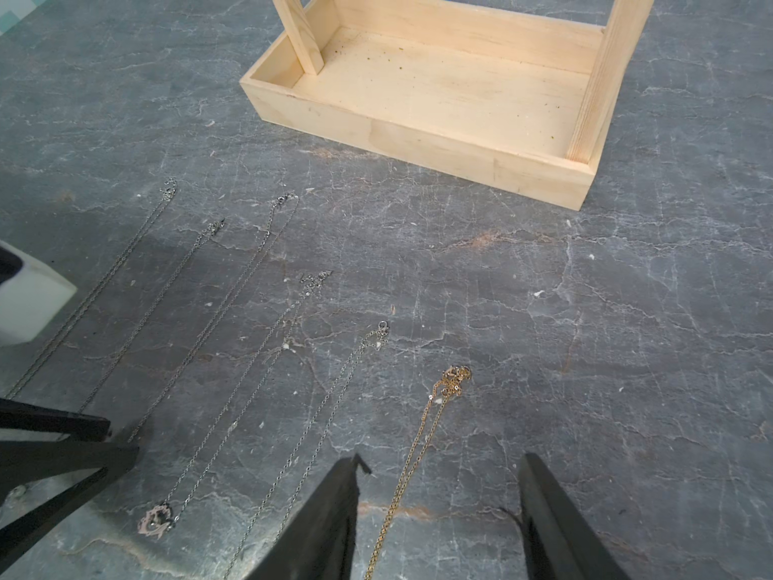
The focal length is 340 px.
How far are the fingers' ends from the post located at (617, 41)?
Answer:
0.215 metres.
